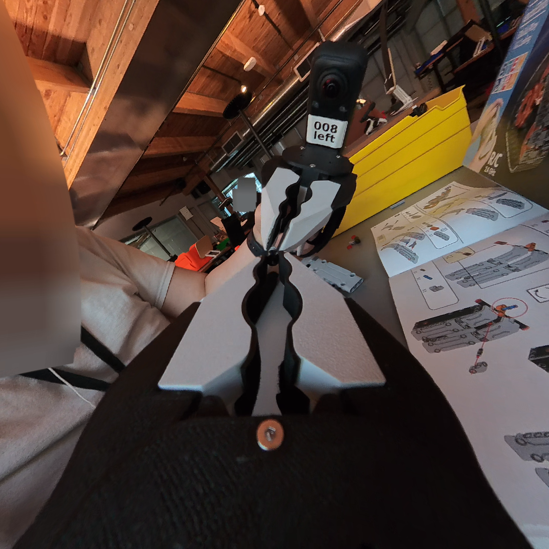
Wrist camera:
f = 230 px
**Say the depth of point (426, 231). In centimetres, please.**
Around 23.6 centimetres.

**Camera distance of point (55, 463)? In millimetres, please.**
Around 259 millimetres.

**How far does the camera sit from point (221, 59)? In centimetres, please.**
Around 442.8 centimetres.

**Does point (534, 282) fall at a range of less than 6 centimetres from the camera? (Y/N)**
N.

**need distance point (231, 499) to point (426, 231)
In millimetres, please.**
Around 268 millimetres.

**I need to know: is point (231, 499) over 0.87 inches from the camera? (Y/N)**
Y.

